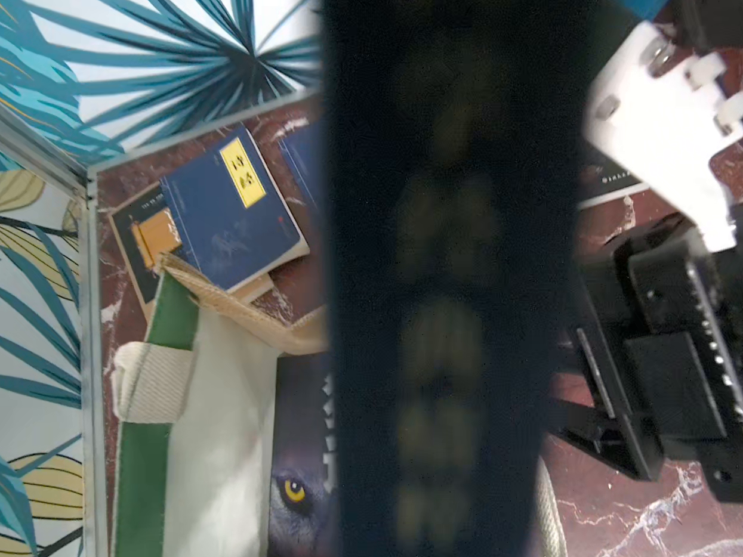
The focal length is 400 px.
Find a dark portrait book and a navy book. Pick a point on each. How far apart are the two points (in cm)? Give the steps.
Dark portrait book: at (302, 490), depth: about 34.8 cm
Navy book: at (238, 232), depth: about 47.6 cm
Offset in the image plane: about 25.0 cm
Depth offset = 47.6 - 34.8 = 12.8 cm
Total distance = sqrt(offset in the image plane^2 + depth offset^2) = sqrt(25.0^2 + 12.8^2) = 28.1 cm
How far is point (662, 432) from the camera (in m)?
0.112
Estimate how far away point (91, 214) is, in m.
0.560
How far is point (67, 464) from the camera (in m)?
0.465
